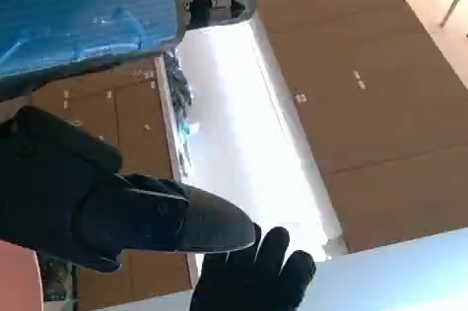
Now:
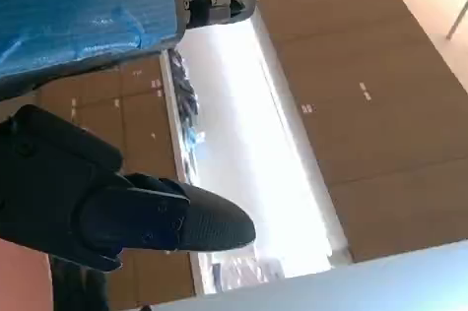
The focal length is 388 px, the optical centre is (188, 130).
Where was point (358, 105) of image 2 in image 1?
[352, 94]
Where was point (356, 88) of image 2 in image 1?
[350, 76]
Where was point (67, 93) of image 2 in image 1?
[59, 86]
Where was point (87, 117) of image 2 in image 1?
[78, 109]
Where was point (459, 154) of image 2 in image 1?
[453, 141]
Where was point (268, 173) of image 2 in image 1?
[263, 164]
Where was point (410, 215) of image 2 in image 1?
[405, 203]
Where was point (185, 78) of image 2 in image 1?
[178, 68]
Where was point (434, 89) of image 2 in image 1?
[429, 77]
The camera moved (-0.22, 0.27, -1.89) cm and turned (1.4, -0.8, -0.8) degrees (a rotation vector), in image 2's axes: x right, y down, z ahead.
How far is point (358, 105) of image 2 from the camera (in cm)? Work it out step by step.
Same point in image 1: (352, 94)
Lens distortion: small
Without the rotation = (352, 94) rotated by (-1.4, 0.8, 0.8) degrees = (359, 106)
Shift in x = 359 - 358 = 1 px, too small to triangulate
Depth by eye ≈ 206.7 cm
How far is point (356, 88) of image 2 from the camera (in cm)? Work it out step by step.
Same point in image 1: (350, 76)
Lens distortion: small
Without the rotation = (350, 76) rotated by (-1.4, 0.8, 0.8) degrees = (357, 88)
Shift in x = 357 - 356 = 1 px, too small to triangulate
Depth by eye ≈ 212.6 cm
